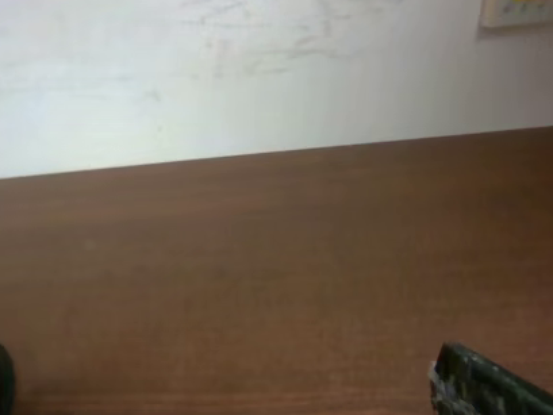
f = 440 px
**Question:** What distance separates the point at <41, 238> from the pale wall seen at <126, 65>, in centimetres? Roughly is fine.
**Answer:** Roughly 24 centimetres.

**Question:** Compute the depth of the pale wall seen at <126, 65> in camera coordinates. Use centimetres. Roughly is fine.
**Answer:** Close to 54 centimetres.

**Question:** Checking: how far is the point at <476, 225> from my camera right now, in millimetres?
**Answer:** Somewhere near 453 millimetres.

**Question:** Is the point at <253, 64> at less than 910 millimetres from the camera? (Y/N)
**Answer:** Y

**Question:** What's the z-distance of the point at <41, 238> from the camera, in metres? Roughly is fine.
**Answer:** Estimated at 0.45 metres.

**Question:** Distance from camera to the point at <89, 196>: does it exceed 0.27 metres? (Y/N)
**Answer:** Y

